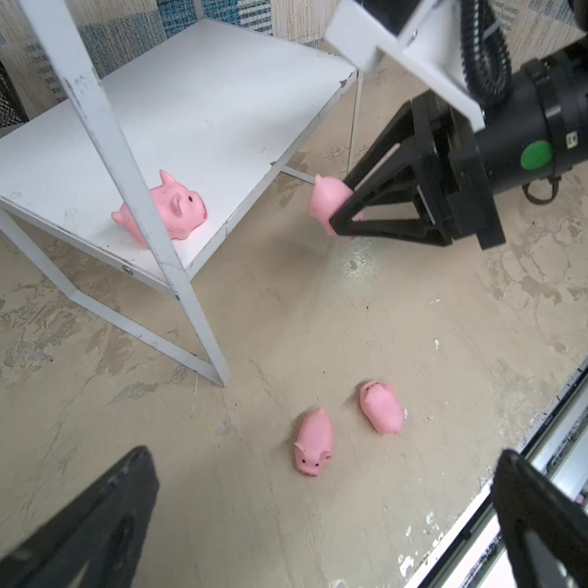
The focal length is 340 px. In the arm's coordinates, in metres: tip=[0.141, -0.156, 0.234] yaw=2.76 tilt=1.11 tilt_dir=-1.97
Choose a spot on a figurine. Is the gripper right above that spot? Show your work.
Figurine: pixel (328, 195)
Where the gripper would land: (313, 521)
Offset right in the image ≈ 0.006 m
Offset up in the image ≈ 0.170 m
Image right, in the arm's axes = (cos(yaw), sin(yaw)) = (cos(2.76), sin(2.76)) = (-0.928, 0.372)
Image up, in the arm's axes = (-sin(yaw), cos(yaw)) = (-0.372, -0.928)
Move = offset right × image right + offset up × image up = 0.006 × (-0.928, 0.372) + 0.170 × (-0.372, -0.928) = (-0.069, -0.156) m
Target = tip + move = (0.141, -0.156) + (-0.069, -0.156) = (0.072, -0.312) m
Length of the move = √((-0.069)² + (-0.156)²) = 0.171 m
Lined up (within 0.02 m)? 0.171 ≥ 0.02, so no
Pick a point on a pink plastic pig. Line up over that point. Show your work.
Pink plastic pig: pixel (315, 438)
Where the gripper would land: (313, 521)
Offset right in the image ≈ 0.000 m
Offset up in the image ≈ 0.053 m
Image right, in the arm's axes = (cos(yaw), sin(yaw)) = (cos(2.76), sin(2.76)) = (-0.928, 0.372)
Image up, in the arm's axes = (-sin(yaw), cos(yaw)) = (-0.372, -0.928)
Move = offset right × image right + offset up × image up = 0.000 × (-0.928, 0.372) + 0.053 × (-0.372, -0.928) = (-0.020, -0.049) m
Target = tip + move = (0.141, -0.156) + (-0.020, -0.049) = (0.121, -0.205) m
Length of the move = √((-0.020)² + (-0.049)²) = 0.053 m
Lined up before the move (within 0.02 m)? 0.053 ≥ 0.02, so no
